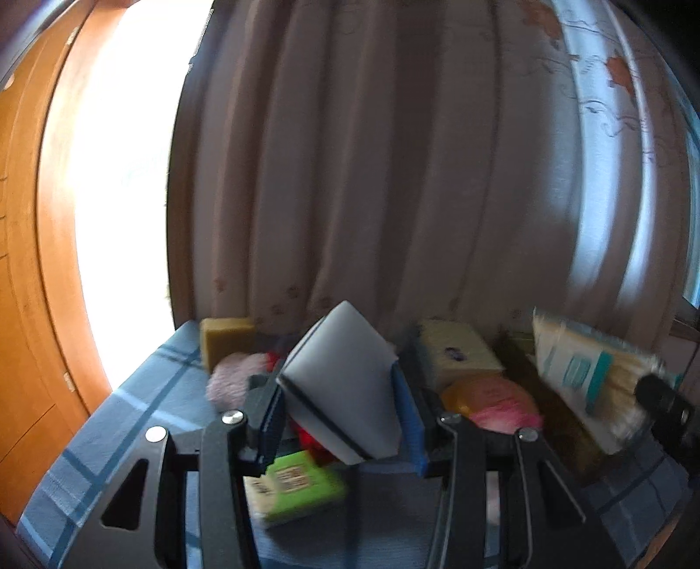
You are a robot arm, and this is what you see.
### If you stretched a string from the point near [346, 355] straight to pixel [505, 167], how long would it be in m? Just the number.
0.347

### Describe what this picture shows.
A black two-fingered gripper is above a cluttered table in front of a long curtain, with a bright opening to the left.

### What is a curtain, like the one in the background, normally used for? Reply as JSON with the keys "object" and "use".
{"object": "curtain", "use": "blocking light and giving privacy"}

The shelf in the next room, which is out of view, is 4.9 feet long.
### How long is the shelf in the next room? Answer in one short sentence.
The shelf in the next room is 4.9 feet long.

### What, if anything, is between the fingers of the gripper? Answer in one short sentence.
The gripper is holding a white block-shaped object with a dark stripe.

